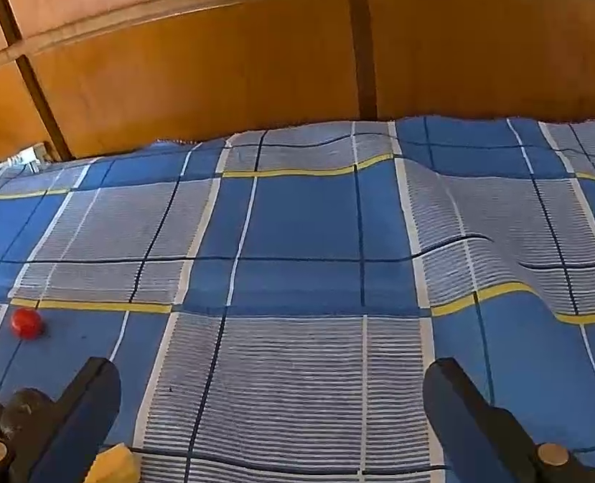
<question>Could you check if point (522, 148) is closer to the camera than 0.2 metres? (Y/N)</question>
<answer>N</answer>
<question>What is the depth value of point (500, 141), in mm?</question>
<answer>Looks like 399 millimetres.</answer>
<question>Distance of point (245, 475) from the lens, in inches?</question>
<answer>Around 8.4 inches.</answer>
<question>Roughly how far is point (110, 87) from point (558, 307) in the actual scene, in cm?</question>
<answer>Estimated: 48.4 centimetres.</answer>
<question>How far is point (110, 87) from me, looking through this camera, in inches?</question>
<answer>Approximately 17.5 inches.</answer>
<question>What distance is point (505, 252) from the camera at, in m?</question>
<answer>It's roughly 0.282 metres from the lens.</answer>
